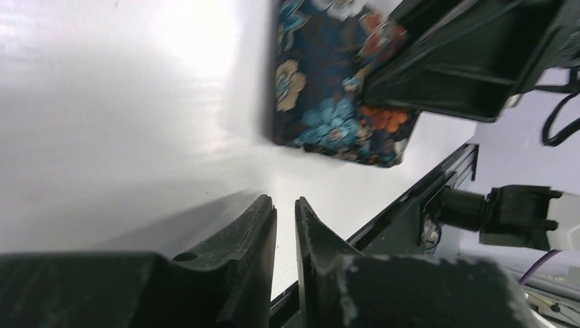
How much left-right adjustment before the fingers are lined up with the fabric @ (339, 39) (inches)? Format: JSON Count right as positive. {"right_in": 1.0}
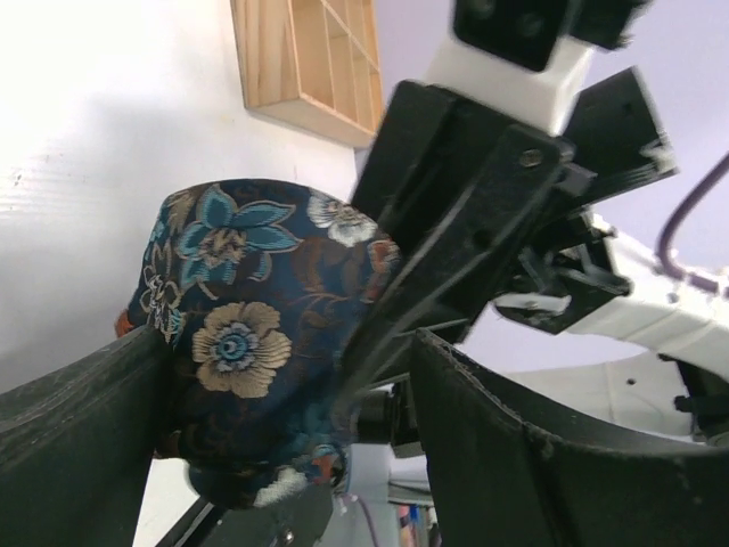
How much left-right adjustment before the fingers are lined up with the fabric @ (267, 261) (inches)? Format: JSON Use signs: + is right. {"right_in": -0.2}
